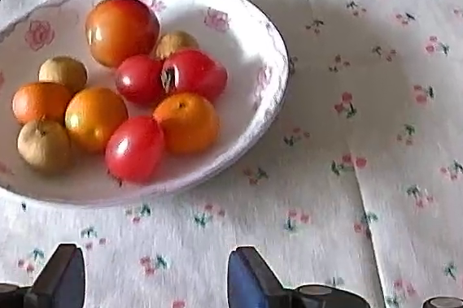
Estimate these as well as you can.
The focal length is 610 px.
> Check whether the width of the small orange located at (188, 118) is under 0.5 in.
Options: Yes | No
No
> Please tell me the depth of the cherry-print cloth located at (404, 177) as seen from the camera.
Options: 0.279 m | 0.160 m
0.279 m
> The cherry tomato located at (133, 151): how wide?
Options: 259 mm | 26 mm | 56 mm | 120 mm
26 mm
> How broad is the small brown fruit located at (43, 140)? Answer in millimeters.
26 mm.
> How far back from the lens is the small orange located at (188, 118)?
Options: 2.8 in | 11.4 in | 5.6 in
11.4 in
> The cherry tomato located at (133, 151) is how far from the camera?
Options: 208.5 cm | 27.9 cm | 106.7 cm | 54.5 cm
27.9 cm
